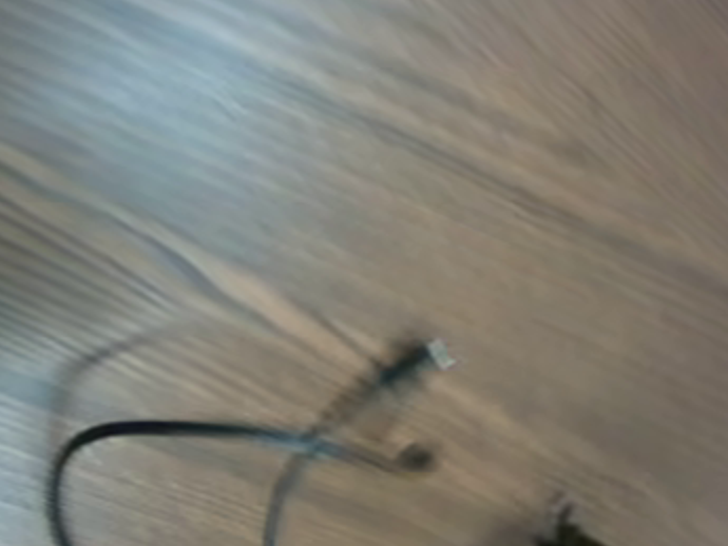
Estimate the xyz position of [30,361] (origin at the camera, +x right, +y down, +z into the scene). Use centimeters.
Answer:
(-12.3, 3.3, 23.7)

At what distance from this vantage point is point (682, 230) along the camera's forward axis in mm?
379

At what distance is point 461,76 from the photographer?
0.292 m

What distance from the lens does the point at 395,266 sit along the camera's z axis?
302 mm

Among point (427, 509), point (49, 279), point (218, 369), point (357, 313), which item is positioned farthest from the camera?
point (427, 509)

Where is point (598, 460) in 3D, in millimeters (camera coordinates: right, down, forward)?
(128, 105, 402)

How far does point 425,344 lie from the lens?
0.321m

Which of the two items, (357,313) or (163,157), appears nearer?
(163,157)

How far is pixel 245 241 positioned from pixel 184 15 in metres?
0.084

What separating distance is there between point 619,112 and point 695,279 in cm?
11.2

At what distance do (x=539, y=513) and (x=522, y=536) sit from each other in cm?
1.6

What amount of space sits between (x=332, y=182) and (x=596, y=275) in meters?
0.154

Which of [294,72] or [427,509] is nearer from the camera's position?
[294,72]

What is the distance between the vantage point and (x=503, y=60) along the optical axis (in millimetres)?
300

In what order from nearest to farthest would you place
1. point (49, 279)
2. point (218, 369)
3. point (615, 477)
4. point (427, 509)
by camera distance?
point (49, 279) < point (218, 369) < point (427, 509) < point (615, 477)

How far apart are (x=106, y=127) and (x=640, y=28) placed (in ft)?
0.777

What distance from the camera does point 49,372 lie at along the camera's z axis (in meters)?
0.241

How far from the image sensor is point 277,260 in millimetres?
274

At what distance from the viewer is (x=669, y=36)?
1.110ft

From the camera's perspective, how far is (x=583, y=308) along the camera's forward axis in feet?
1.189

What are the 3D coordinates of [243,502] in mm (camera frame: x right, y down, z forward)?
(-54, 103, 298)

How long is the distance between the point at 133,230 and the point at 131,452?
9.2 cm
